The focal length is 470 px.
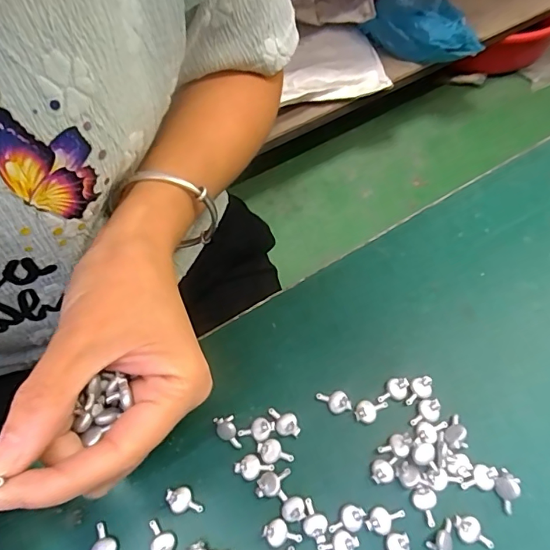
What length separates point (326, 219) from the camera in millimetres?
1148

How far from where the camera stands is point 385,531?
0.704 ft

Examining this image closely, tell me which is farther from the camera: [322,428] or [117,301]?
[322,428]

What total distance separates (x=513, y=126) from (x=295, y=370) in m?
1.228

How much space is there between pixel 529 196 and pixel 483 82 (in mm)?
1216

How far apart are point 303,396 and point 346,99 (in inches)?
37.50

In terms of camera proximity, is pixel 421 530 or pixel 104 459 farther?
pixel 421 530

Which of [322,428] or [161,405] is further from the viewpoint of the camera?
[322,428]

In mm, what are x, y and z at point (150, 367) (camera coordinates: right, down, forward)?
(-48, 35, 181)

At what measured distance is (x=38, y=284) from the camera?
0.239 meters

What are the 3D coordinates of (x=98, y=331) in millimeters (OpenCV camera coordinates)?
(-65, 21, 174)

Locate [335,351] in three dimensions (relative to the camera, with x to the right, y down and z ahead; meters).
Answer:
(0.033, 0.041, 0.255)

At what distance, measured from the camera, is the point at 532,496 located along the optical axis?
21.9 cm

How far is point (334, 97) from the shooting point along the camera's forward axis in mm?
1070

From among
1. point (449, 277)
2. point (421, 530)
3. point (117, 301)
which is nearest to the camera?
point (117, 301)

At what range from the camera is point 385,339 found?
0.843 ft

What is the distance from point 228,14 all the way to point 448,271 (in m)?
0.202

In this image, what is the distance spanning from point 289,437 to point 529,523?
11.4cm

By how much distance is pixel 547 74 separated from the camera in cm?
133.2

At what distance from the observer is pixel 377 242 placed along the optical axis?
0.934 feet

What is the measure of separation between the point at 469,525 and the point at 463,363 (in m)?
0.077

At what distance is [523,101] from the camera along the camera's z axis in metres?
1.274

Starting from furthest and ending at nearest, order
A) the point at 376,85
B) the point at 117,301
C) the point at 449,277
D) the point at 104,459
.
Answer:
the point at 376,85 → the point at 449,277 → the point at 117,301 → the point at 104,459
